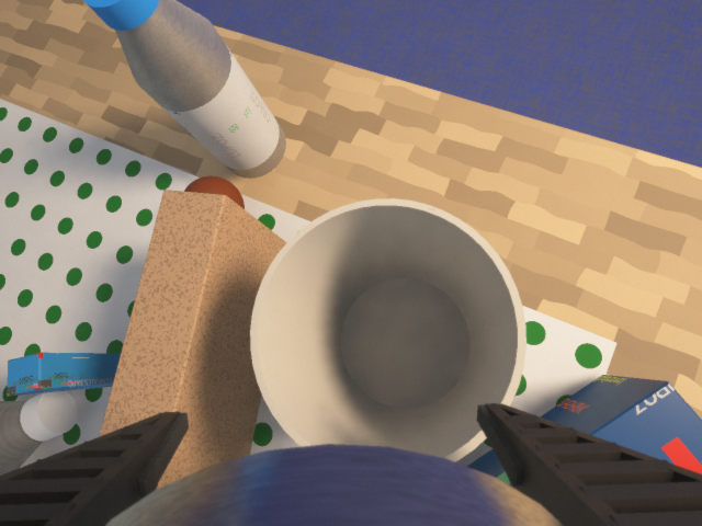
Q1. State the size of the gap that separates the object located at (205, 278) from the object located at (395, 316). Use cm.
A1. 4.1

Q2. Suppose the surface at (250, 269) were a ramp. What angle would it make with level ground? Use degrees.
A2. 90

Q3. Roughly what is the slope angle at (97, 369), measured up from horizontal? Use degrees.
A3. 90

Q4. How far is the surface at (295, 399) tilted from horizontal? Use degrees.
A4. 87

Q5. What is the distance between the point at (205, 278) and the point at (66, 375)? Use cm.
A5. 12.2

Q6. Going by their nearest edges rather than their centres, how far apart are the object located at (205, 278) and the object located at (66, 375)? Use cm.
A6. 6.0

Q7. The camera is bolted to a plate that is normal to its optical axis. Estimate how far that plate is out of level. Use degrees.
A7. 17

